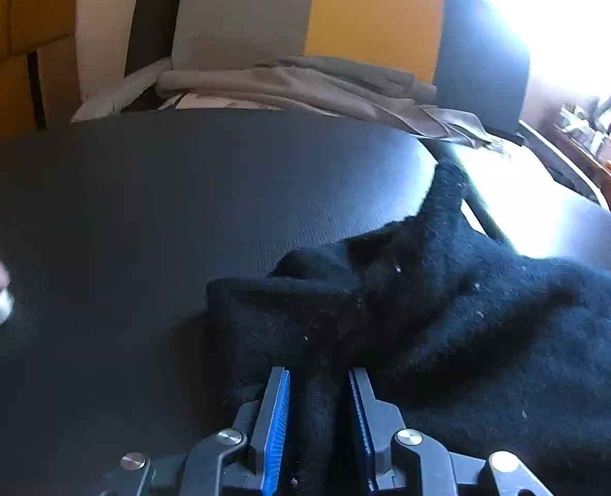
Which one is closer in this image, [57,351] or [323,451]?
[323,451]

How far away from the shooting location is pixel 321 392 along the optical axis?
10.7 cm

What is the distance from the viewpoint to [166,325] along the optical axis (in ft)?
0.48

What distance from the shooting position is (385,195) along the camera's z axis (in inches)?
10.48

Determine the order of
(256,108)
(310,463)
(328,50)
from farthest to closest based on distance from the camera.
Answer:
(328,50) → (256,108) → (310,463)

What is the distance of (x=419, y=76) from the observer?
812 mm

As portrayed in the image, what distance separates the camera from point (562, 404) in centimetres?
9.7

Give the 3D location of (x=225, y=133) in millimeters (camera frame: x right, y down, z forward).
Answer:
(-86, -126, 324)

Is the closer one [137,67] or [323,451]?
[323,451]

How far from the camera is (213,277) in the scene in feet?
0.57

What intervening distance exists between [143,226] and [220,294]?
10.7cm

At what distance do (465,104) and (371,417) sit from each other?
103.4cm

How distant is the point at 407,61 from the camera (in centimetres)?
79.2

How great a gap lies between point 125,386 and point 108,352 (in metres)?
0.02

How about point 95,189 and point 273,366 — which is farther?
point 95,189

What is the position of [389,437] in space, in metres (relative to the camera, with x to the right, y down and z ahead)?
(0.023, 0.051, 0.073)

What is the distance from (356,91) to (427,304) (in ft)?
2.38

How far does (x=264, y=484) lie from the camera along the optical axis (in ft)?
0.20

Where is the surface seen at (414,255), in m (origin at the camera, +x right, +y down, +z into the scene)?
(0.046, 0.003, 0.128)

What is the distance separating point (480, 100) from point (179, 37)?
94.1 centimetres

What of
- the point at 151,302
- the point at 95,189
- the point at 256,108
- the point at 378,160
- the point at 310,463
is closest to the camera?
the point at 310,463

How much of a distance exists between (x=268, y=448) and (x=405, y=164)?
1.041 feet

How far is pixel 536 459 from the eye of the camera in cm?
8.4
